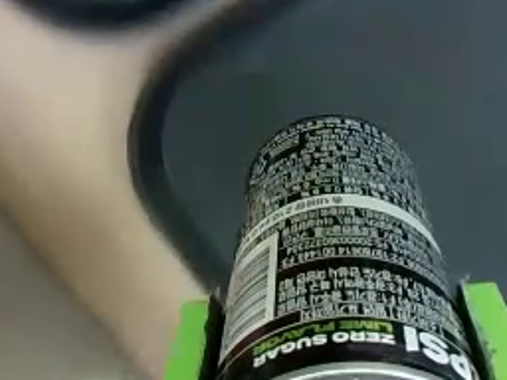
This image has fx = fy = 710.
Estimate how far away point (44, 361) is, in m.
0.343
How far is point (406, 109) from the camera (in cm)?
31.7
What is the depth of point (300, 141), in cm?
19.2
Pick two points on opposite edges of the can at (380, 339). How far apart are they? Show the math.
Physical size ≈ 4.6 cm
Endpoints: (224, 320), (470, 350)
Size in the image = √((470 − 224)² + (350 − 320)²) = 248 px
